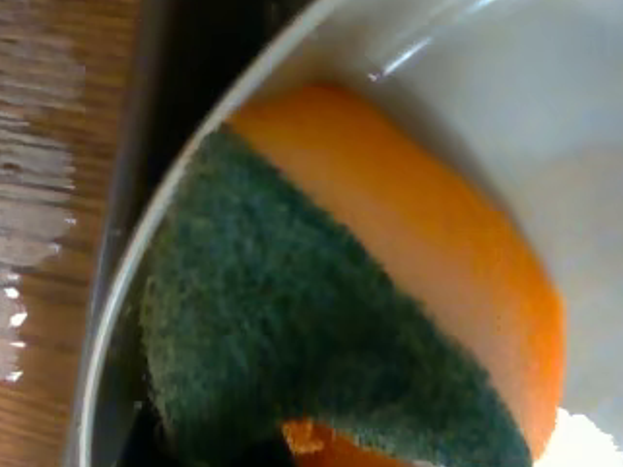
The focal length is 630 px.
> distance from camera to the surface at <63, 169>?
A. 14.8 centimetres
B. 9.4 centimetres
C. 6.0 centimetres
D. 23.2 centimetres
B.
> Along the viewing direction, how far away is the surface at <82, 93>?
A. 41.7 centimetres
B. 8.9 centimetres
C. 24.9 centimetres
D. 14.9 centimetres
B.
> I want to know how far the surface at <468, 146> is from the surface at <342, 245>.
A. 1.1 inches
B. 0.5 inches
A.
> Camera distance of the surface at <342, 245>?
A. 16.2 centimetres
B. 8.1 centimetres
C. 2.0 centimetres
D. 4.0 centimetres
B.
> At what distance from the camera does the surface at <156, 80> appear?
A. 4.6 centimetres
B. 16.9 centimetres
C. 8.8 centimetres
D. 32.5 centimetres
C.
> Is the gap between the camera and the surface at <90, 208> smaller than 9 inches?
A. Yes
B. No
A.
